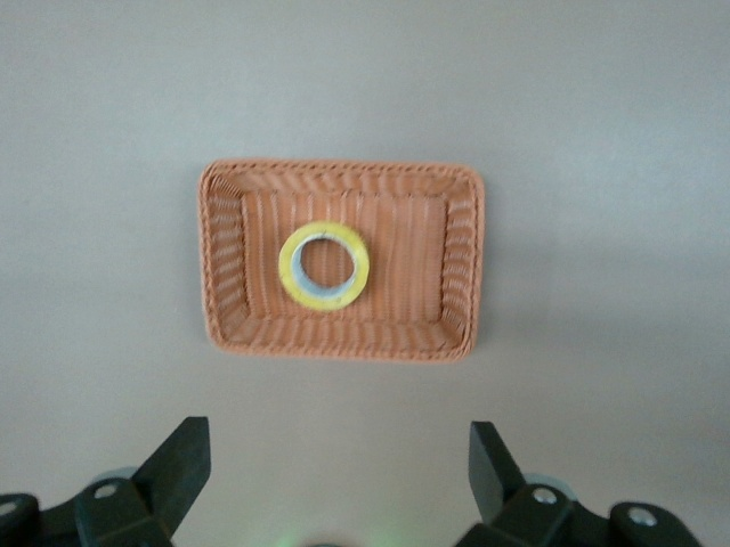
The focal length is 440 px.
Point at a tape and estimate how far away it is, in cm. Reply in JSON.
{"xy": [315, 296], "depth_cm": 57.7}
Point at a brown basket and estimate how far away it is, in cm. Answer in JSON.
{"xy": [416, 213], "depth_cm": 58.7}
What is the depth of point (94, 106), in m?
0.577
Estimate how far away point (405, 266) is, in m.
0.601
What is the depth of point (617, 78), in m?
0.547
